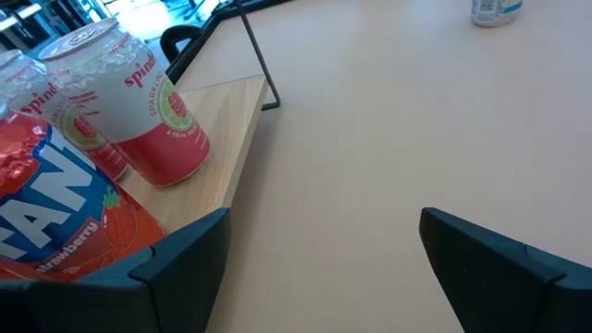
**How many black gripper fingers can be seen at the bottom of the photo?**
There are two black gripper fingers.

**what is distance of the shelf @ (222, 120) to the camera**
12.6 inches

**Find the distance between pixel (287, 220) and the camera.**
10.3 inches

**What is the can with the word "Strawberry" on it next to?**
It is next to two white and red cans.

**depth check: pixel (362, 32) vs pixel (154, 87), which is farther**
Pixel (362, 32)

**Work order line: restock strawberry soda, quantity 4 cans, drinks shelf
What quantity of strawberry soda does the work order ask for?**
4 cans

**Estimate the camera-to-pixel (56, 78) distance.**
7.3 inches

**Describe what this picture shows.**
A robot gripper's view of a beige surface, with drink cans on a wooden board at the left and part of another container at the top right.

